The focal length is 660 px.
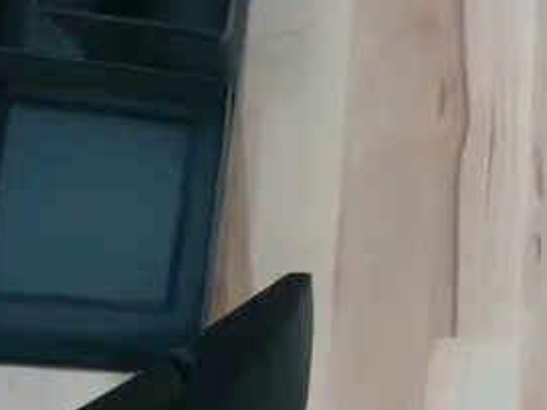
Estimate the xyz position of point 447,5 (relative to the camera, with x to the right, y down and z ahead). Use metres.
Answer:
(0.080, -0.092, 0.293)

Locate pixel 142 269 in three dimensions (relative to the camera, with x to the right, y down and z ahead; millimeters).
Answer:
(-52, 26, 284)

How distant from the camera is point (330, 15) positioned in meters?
0.29

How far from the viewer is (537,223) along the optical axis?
290mm

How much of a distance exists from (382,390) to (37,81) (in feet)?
0.62

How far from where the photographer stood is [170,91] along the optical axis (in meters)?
0.27

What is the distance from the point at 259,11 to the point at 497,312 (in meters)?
0.17

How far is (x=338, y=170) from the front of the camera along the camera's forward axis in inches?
11.36

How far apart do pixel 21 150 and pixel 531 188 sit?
8.62 inches

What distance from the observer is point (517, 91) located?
293mm

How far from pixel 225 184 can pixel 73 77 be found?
0.233 feet

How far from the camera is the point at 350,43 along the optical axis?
0.29 m

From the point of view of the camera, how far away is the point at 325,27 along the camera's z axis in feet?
0.95

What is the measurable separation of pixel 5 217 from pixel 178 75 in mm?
95

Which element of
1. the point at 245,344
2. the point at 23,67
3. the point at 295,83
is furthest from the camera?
the point at 295,83

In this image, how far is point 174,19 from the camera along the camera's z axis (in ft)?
0.94

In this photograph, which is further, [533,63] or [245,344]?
[533,63]

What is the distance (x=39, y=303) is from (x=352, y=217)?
0.13 meters

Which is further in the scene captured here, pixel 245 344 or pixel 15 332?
pixel 15 332

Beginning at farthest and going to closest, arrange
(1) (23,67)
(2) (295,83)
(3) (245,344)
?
(2) (295,83) → (1) (23,67) → (3) (245,344)

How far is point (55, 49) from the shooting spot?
28.5 centimetres

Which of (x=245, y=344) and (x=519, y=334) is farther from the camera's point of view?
(x=519, y=334)

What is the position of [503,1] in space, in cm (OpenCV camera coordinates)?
(10.8, -9.6, 29.4)
